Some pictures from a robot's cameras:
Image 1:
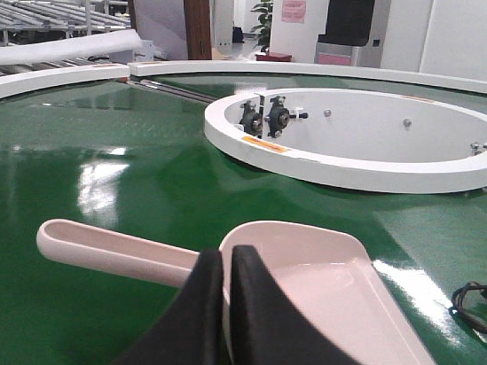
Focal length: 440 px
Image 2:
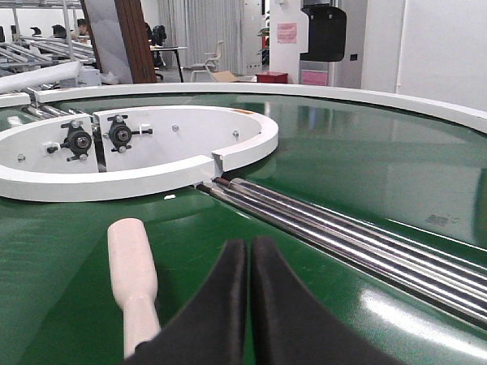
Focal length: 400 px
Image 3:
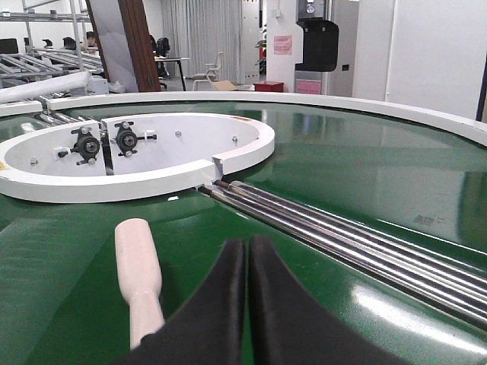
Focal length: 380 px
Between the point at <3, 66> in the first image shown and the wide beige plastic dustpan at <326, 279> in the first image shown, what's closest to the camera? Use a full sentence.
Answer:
Depth-wise, of the point at <3, 66> in the first image shown and the wide beige plastic dustpan at <326, 279> in the first image shown, the nearer is the wide beige plastic dustpan at <326, 279> in the first image shown.
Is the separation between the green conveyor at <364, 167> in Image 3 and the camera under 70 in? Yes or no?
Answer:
Yes
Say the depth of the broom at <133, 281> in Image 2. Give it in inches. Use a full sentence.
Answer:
The broom at <133, 281> in Image 2 sits 14.1 in from the camera.
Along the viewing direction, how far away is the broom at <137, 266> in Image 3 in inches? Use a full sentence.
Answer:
The distance from the camera to the broom at <137, 266> in Image 3 comes out to 14.0 in.
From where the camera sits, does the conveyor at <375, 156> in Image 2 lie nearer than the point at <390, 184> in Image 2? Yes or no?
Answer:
No
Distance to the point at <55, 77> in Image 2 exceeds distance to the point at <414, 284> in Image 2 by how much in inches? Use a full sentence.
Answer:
The point at <55, 77> in Image 2 sits deeper in the scene than the point at <414, 284> in Image 2, by 55.8 in.
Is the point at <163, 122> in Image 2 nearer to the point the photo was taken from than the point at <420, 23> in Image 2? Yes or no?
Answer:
Yes
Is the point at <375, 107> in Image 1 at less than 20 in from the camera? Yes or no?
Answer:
No
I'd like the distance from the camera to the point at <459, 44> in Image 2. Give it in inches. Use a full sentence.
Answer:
The photo places the point at <459, 44> in Image 2 at a depth of 121.7 in.
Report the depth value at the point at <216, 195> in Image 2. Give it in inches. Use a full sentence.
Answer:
By my estimate, the point at <216, 195> in Image 2 is 25.7 in from the camera.
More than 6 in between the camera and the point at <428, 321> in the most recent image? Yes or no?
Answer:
Yes
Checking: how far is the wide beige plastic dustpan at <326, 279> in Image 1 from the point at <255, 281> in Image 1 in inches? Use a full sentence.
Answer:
Taking depth into account, the wide beige plastic dustpan at <326, 279> in Image 1 and the point at <255, 281> in Image 1 are 13.0 in apart.
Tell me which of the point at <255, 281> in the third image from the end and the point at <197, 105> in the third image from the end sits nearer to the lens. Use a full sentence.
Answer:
Of the point at <255, 281> in the third image from the end and the point at <197, 105> in the third image from the end, nearest the camera position is the point at <255, 281> in the third image from the end.
